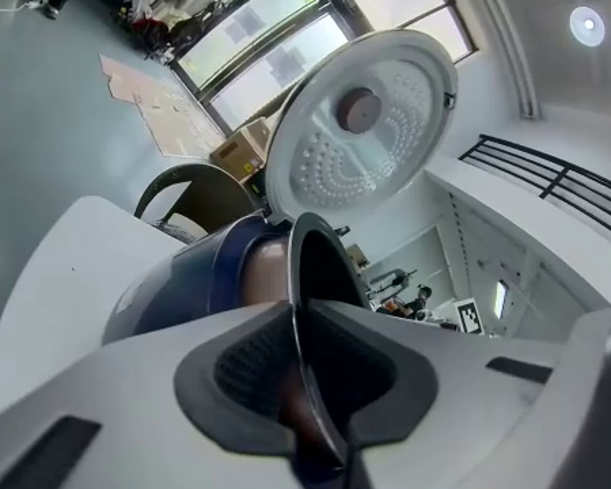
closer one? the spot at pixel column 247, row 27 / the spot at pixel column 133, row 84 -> the spot at pixel column 133, row 84
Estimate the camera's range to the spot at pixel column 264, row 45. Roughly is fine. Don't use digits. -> two hundred eight centimetres
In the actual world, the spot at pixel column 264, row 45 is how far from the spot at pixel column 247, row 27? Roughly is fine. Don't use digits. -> thirty-nine centimetres
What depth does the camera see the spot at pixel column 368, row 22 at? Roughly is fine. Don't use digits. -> one hundred ninety-one centimetres
